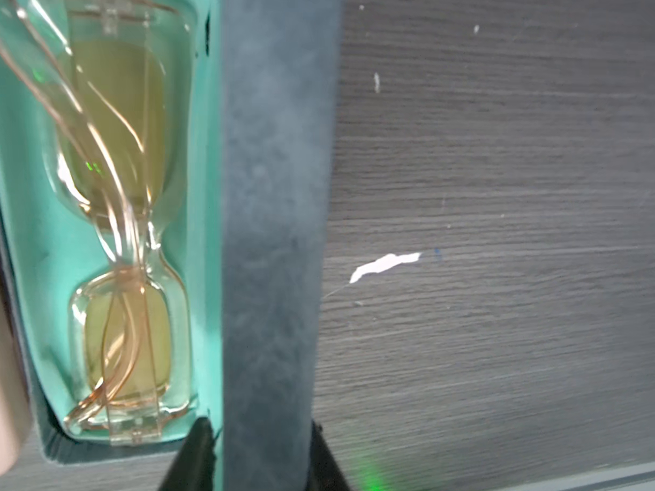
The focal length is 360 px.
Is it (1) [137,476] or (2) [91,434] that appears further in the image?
(1) [137,476]

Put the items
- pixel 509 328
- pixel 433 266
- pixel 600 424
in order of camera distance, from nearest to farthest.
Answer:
pixel 433 266 → pixel 509 328 → pixel 600 424

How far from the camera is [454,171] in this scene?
0.156 m

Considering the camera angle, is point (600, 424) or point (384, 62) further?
point (600, 424)

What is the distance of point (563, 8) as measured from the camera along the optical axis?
14.7cm

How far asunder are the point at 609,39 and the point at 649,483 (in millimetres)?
290

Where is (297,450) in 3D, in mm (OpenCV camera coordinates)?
(-5, 31, 60)

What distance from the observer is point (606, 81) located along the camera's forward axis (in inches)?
6.53

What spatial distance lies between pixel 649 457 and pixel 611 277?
6.13 inches

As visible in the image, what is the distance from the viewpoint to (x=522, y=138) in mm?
162

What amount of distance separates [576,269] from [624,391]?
0.331 feet

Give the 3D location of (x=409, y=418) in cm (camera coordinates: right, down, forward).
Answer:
(4.0, 8.4, 20.2)

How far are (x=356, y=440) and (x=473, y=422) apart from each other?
6.8cm

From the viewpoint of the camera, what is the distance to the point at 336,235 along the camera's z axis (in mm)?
148

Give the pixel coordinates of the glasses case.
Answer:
(34, 250)

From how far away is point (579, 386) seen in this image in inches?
9.28

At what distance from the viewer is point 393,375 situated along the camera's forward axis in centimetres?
18.6

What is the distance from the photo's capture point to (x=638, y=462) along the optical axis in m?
0.285
